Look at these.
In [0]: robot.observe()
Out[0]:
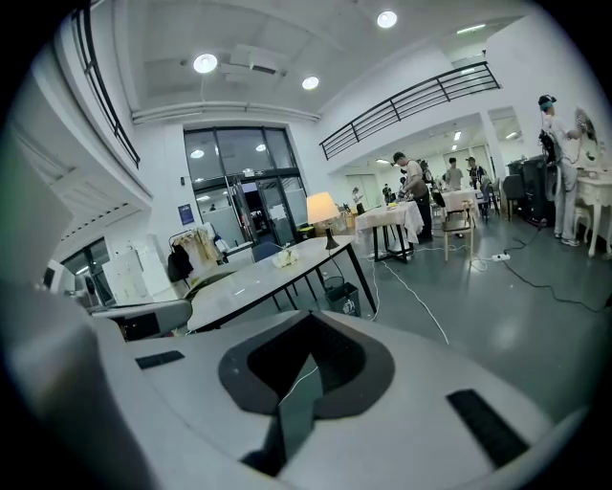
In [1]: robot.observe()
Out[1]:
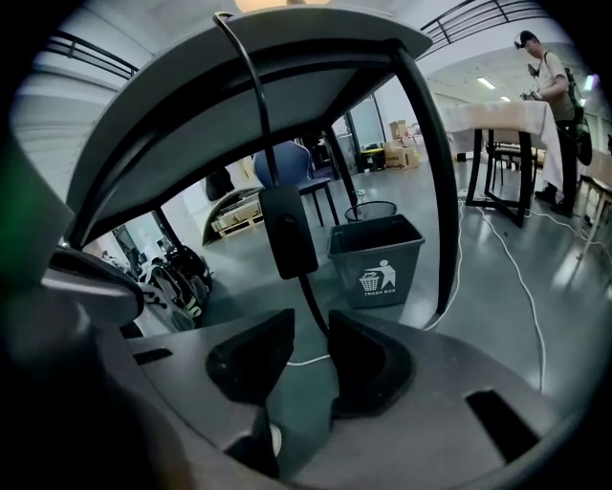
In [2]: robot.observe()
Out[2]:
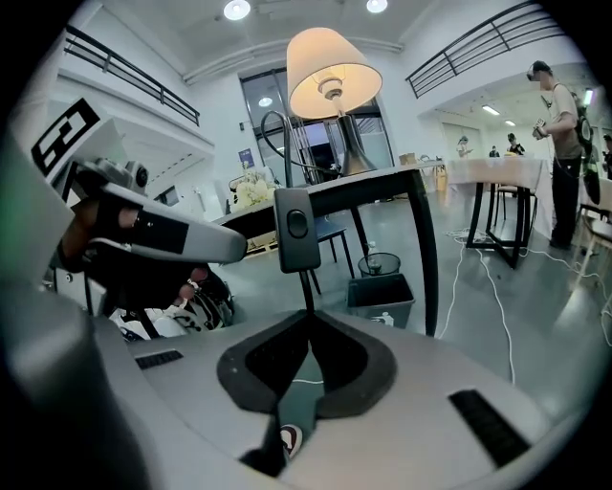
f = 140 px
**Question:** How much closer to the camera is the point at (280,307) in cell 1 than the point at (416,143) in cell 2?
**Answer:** 237 centimetres

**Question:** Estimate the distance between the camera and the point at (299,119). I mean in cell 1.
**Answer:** Roughly 48 centimetres

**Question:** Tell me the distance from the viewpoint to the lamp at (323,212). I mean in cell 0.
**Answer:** Roughly 85 centimetres

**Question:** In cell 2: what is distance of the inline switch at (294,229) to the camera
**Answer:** Roughly 10 centimetres

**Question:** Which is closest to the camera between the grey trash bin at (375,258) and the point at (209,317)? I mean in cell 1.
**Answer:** The grey trash bin at (375,258)

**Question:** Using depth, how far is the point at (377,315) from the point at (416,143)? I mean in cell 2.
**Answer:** Roughly 475 centimetres

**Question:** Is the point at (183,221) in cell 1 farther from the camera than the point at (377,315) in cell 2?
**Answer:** Yep

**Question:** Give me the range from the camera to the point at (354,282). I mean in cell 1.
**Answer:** Roughly 43 centimetres

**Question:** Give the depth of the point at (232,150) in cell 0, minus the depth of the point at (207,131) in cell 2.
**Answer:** 106 centimetres

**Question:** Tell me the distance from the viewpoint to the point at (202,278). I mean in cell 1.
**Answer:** Roughly 88 centimetres

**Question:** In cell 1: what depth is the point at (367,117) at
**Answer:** Roughly 295 centimetres

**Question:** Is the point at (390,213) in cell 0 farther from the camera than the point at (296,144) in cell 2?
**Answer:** Nope

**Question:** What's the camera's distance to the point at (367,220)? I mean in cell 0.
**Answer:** Roughly 180 centimetres

